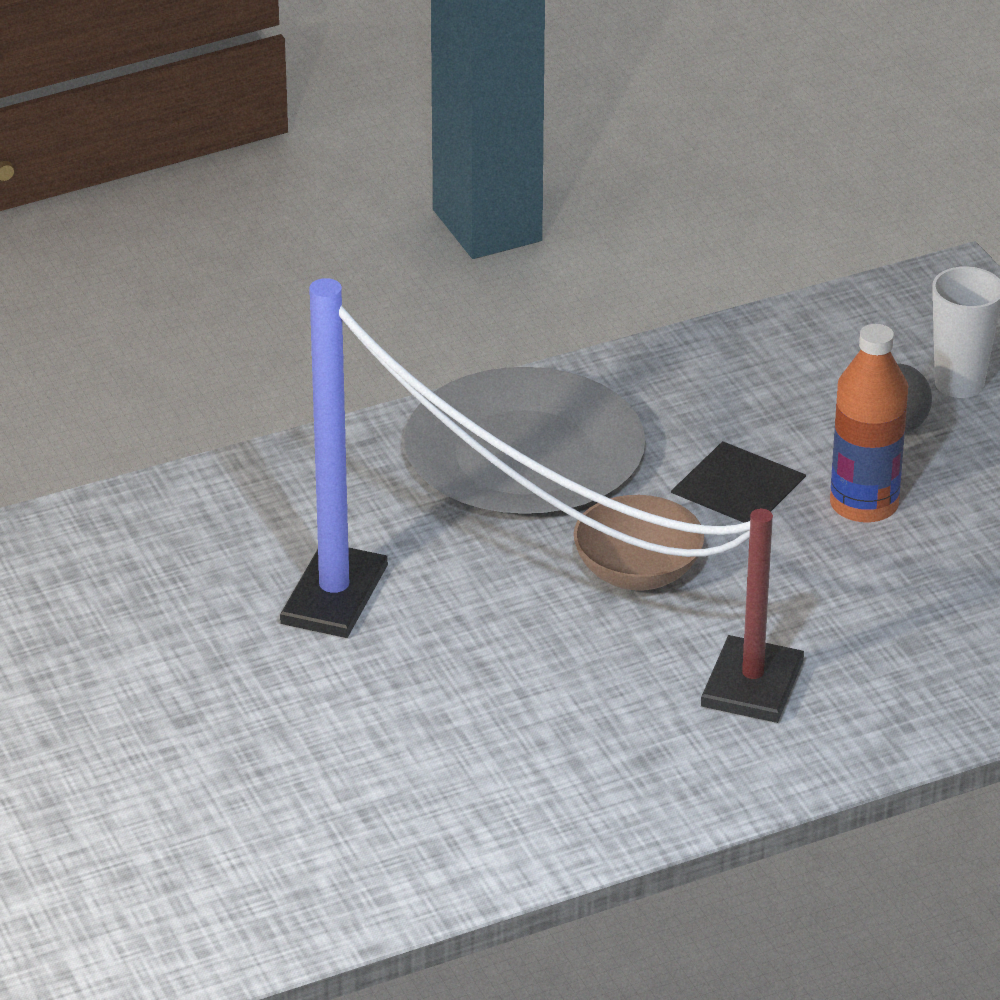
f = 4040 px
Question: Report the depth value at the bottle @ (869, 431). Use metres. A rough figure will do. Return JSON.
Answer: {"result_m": 3.6}

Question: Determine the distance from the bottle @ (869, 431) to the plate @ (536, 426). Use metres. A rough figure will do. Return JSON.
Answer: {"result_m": 0.3}

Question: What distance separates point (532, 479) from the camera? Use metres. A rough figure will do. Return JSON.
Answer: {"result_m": 3.7}

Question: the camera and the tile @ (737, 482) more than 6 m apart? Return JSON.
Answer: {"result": false}

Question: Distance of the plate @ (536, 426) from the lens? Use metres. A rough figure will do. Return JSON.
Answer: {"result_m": 3.8}

